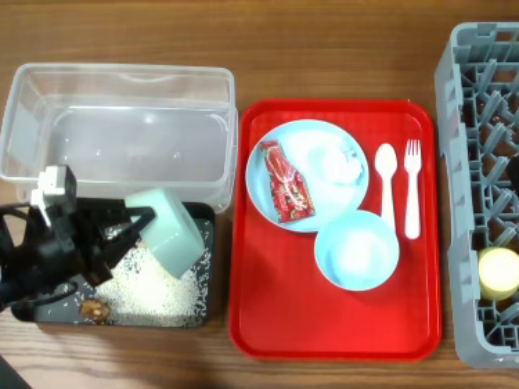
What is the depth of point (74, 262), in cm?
66.7
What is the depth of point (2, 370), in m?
0.444
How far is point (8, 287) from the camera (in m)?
0.670
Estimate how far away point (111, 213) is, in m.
0.717
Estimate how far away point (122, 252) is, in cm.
72.0
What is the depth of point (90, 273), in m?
0.705
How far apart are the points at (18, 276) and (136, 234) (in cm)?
13.0
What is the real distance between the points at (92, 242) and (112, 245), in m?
0.022
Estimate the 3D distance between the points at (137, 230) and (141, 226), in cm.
0.7
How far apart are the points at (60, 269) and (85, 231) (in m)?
0.048
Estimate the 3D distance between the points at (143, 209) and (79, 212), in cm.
6.9
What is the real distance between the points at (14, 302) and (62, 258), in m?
0.071
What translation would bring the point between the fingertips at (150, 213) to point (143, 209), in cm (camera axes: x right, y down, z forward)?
-0.7, -0.5, -0.4
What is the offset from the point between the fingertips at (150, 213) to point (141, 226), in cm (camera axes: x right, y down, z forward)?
-0.6, 1.5, -1.3
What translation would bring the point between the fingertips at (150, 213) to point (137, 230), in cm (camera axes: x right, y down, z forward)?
-1.0, 2.0, -1.6
